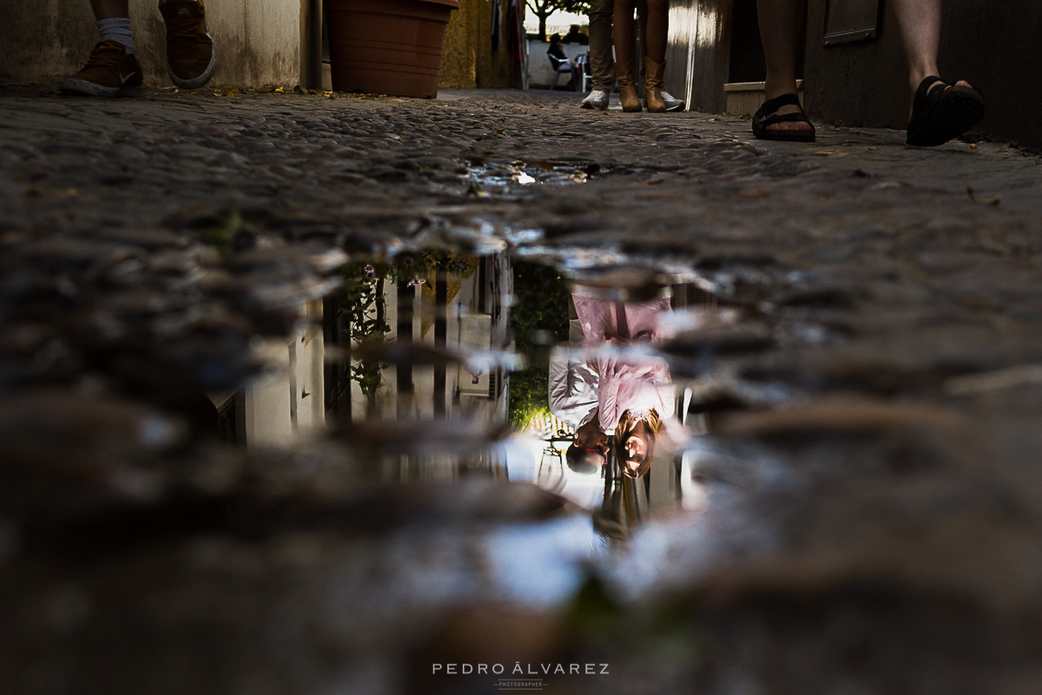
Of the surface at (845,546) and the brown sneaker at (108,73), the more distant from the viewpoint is the brown sneaker at (108,73).
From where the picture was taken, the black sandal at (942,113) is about 295 cm away.
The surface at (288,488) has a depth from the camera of 100 cm.
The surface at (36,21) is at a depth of 438 cm.
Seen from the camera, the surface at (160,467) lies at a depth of 100 cm.
